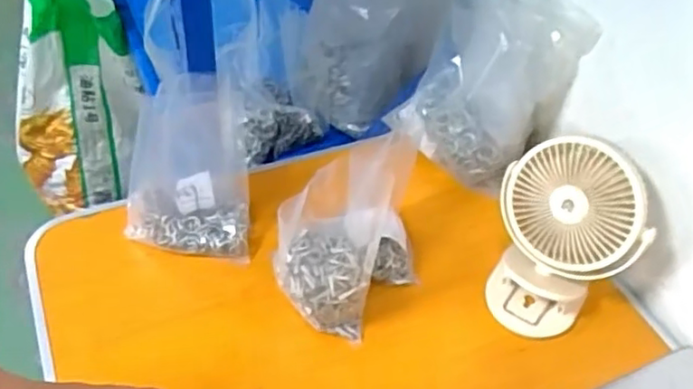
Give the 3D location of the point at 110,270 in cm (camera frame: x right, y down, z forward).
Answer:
(-25.3, 8.1, 68.5)

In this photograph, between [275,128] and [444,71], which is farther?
[275,128]

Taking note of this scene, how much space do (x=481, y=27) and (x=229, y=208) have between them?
0.354m

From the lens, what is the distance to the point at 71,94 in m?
1.363

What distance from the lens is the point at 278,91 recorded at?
3.350ft

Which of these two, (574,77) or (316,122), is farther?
(316,122)

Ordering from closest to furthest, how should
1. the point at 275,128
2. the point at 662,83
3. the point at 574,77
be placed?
the point at 662,83
the point at 574,77
the point at 275,128

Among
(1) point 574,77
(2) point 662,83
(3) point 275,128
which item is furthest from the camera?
(3) point 275,128

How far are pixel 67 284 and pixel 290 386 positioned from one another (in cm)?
26.1

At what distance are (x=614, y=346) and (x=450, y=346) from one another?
0.169 m

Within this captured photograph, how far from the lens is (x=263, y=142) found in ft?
3.295

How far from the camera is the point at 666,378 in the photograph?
0.520 meters

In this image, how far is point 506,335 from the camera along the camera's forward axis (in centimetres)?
67.3

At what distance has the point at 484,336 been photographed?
67.1cm

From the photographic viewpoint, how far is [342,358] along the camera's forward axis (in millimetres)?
648

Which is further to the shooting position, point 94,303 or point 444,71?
point 444,71

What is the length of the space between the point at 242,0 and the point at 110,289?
457 millimetres

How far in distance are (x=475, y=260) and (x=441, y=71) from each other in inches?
9.12

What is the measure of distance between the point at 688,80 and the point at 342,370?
45.0 cm

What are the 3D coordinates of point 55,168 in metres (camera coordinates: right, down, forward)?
(-0.661, -0.059, 1.453)

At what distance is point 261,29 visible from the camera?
88.6 cm

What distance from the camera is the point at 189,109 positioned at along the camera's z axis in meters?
0.642

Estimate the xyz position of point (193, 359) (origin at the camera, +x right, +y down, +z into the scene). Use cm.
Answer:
(-15.3, 16.5, 63.8)
